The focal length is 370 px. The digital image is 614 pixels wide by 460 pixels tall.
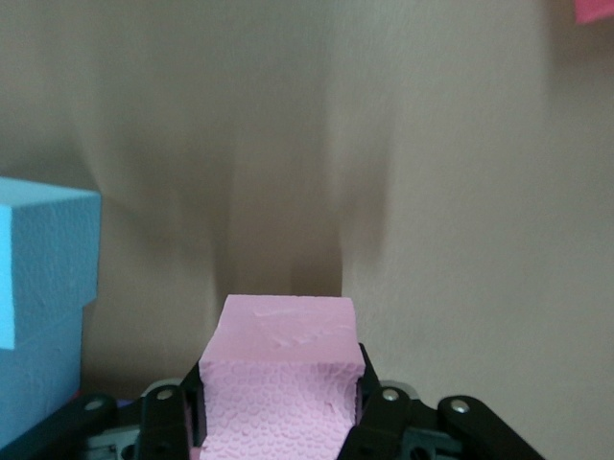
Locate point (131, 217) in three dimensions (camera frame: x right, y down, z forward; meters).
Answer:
(-0.094, -0.009, 0.195)

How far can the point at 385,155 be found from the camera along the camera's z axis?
18.7cm

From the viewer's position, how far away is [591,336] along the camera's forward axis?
0.673 feet

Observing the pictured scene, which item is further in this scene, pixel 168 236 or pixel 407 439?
pixel 168 236

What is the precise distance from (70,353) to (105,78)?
14.6 centimetres

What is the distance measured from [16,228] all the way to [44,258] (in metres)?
0.02

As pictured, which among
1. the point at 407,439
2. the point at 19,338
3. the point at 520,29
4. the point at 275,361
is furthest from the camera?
the point at 520,29

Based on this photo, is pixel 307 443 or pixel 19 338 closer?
pixel 307 443

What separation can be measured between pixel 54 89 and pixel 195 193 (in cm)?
8.5

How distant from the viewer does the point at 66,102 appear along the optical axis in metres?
0.18

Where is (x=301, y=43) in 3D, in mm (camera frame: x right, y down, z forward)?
(-4, -92, 177)

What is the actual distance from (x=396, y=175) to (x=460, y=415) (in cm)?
11.8

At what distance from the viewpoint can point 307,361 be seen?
0.398ft

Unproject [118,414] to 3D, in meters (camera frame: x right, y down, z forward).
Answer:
(-0.058, 0.055, 0.111)

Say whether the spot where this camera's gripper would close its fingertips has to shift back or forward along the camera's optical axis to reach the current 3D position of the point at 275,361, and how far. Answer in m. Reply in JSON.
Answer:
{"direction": "back", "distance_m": 0.044}

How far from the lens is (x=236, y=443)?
4.95 inches

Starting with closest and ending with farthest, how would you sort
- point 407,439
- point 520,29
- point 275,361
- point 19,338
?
1. point 407,439
2. point 275,361
3. point 19,338
4. point 520,29

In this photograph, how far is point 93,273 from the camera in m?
0.20

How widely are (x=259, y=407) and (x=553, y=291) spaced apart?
0.557ft

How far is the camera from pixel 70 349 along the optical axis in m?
0.20

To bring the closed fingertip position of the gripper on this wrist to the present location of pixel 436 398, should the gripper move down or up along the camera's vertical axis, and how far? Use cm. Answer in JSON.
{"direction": "down", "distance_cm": 3.3}

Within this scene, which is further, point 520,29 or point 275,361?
point 520,29

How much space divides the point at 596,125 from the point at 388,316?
0.467 feet

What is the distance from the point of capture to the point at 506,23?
17.5cm

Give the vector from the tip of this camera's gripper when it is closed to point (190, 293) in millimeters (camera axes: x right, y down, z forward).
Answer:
(-55, -30, 38)

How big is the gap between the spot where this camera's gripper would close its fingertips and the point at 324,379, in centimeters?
4.7

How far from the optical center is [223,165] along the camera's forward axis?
0.620 feet
